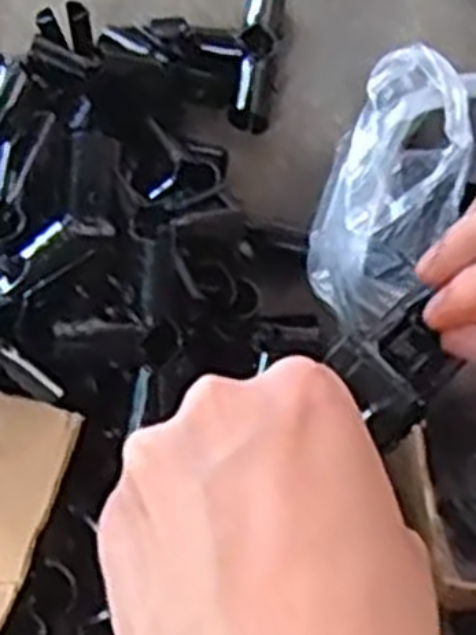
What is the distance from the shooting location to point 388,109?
72.6cm

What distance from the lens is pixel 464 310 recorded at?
0.329 metres

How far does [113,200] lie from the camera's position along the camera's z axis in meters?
0.669

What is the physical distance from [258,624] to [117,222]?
463 millimetres

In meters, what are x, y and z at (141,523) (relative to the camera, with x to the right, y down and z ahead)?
(-0.024, 0.050, 0.265)

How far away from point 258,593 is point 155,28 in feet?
2.239

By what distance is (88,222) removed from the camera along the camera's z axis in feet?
2.135

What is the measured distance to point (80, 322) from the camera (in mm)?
619

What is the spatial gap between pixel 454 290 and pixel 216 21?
0.633 metres

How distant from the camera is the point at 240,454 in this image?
261mm

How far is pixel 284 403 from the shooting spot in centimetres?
27.1

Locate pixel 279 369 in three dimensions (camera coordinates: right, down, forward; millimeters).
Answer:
(11, 14, 282)

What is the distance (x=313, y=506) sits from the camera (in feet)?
0.821

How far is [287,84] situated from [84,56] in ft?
0.559

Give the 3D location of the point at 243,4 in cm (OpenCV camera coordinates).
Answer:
(0.5, -26.3, 88.1)

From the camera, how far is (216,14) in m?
0.906
